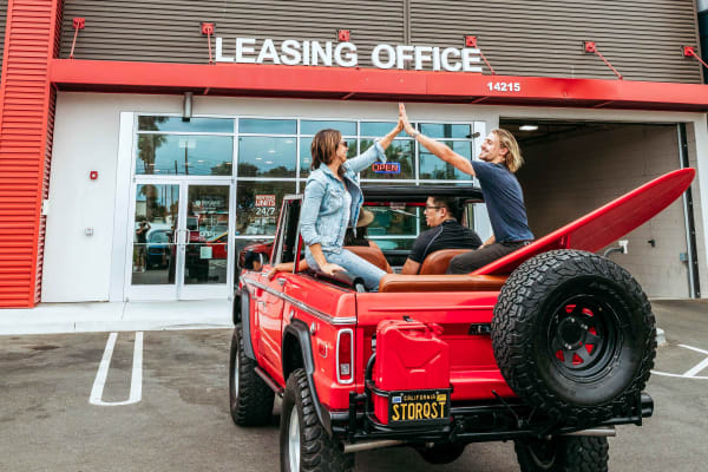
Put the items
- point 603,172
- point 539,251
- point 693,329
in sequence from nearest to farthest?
point 539,251 < point 693,329 < point 603,172

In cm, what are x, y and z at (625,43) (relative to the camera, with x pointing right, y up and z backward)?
(667, 473, -1280)

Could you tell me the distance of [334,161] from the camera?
323 centimetres

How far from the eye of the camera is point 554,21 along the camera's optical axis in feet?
41.2

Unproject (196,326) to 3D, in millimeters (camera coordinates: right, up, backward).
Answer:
(-2571, -1474, -8523)

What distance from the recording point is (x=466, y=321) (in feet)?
7.73

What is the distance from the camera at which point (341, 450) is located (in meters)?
2.32

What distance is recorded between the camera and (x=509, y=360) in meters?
2.04

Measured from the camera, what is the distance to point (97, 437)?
3.88 metres

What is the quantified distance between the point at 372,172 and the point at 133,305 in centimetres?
567

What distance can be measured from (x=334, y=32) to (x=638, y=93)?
6.80 metres

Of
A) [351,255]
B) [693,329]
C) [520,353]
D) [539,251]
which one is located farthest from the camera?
[693,329]

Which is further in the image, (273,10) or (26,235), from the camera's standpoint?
(273,10)

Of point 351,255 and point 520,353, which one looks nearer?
point 520,353

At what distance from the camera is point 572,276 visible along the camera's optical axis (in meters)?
2.10

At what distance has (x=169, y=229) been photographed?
10945mm

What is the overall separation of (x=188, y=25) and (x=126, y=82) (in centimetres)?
217

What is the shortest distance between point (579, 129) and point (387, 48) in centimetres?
748

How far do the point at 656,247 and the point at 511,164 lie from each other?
39.9 ft

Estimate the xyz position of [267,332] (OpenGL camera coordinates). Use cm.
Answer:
(-59, -66, -356)

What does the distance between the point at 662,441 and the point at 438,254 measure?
2.32 metres

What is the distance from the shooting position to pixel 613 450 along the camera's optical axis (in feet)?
12.1
